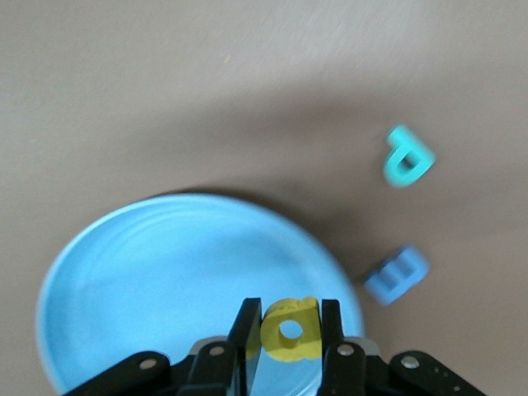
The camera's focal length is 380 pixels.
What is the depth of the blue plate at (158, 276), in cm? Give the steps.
True span ≈ 17.8 cm
Edge pixels: (38, 308), (328, 253)
Apparent span = √((328 − 38)² + (308 − 253)²) = 295 px
Depth = focal length × true span ÷ apparent span = 380 × 17.8 ÷ 295 = 22.9 cm
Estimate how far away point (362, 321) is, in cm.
25.7
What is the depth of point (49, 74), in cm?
21.4
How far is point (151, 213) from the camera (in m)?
0.221
